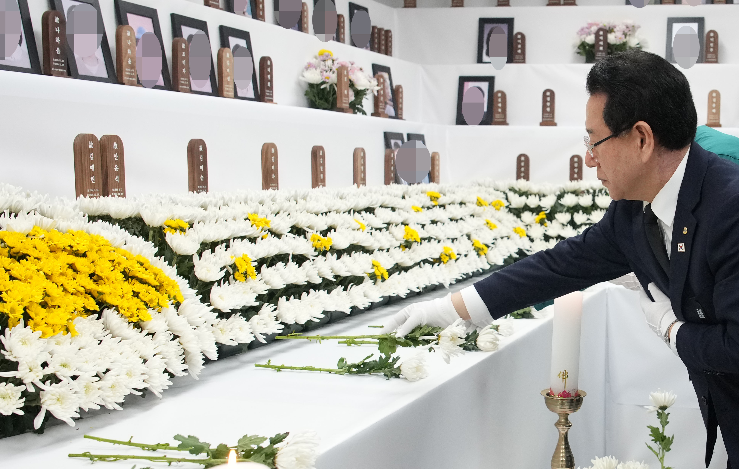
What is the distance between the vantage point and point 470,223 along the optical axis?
3.13 meters

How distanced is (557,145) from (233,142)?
246cm

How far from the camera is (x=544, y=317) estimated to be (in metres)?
2.51

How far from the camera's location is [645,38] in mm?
5480

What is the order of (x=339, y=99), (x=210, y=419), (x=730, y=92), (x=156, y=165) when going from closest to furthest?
(x=210, y=419), (x=156, y=165), (x=339, y=99), (x=730, y=92)

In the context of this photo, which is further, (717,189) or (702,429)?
(702,429)

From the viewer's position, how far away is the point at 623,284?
130 inches

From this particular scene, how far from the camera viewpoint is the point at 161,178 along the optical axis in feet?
10.1

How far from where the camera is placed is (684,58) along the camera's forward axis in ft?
17.8

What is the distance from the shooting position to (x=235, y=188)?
3.48 metres

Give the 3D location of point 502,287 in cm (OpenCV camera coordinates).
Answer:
(29, 12, 184)

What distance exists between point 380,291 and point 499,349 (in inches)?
16.7

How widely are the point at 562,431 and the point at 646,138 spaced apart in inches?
25.5

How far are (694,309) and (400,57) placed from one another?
180 inches

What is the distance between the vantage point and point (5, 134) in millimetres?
2487

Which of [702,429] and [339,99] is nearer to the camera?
[702,429]

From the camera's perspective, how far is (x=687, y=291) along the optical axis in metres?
1.48

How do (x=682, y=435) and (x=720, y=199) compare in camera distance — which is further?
(x=682, y=435)

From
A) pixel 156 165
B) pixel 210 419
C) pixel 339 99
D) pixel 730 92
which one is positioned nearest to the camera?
pixel 210 419

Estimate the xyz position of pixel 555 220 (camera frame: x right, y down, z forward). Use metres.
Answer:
(0.81, -0.06, 3.68)

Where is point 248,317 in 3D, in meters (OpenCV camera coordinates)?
(-0.26, 0.18, 1.87)

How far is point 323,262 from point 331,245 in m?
0.11

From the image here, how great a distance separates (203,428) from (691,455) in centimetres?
256
